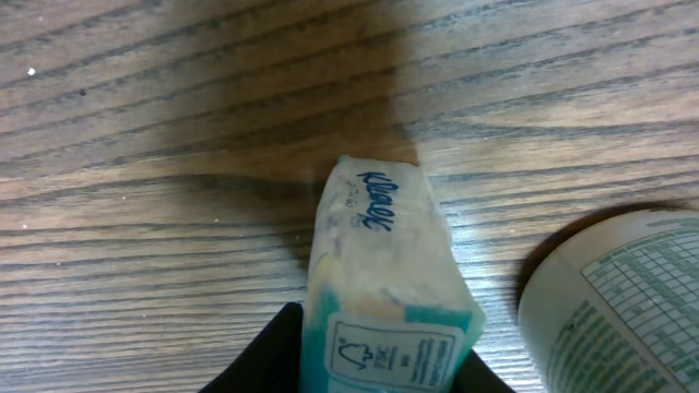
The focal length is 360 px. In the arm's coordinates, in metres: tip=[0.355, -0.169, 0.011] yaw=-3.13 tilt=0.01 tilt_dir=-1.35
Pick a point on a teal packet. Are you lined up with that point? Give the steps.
Teal packet: at (394, 318)
Spot straight below the gripper: (347, 280)
Offset right in the image ~ 0.008 m
Offset up in the image ~ 0.030 m, after correcting for the viewing angle (in raw pixels, the point is below the landing spot)
Image right, in the arm's axes = (cos(yaw), sin(yaw)) = (cos(-3.13), sin(-3.13)) = (-1.000, -0.012)
Image up, in the arm's axes = (-sin(yaw), cos(yaw)) = (0.012, -1.000)
Move = offset right * image right + offset up * image up = 0.008 * (-1.000, -0.012) + 0.030 * (0.012, -1.000) = (-0.008, -0.030) m
Target = tip + move = (0.355, -0.169) + (-0.008, -0.030) = (0.347, -0.199) m
Length of the move = sqrt((-0.008)**2 + (-0.030)**2) = 0.031 m
Lined up (within 0.02 m)? 0.031 >= 0.02, so no
